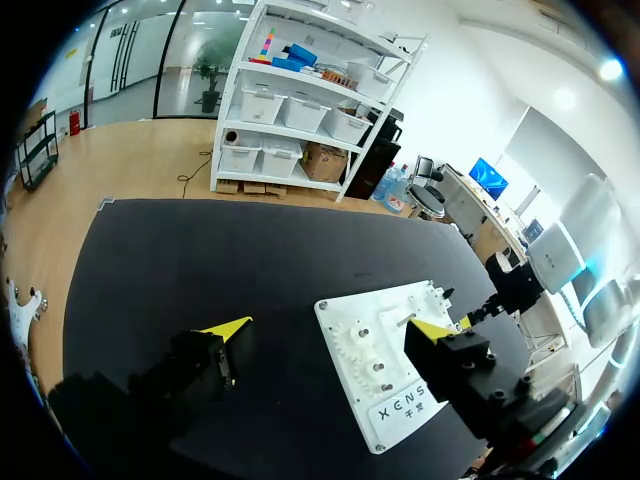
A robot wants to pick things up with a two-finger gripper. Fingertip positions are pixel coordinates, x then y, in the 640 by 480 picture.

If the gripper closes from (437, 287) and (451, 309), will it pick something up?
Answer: Yes

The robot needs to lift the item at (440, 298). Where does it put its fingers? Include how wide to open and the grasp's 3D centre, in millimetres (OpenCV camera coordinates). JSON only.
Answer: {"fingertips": [[436, 286], [450, 310]], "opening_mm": 62, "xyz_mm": [246, 116, 397]}

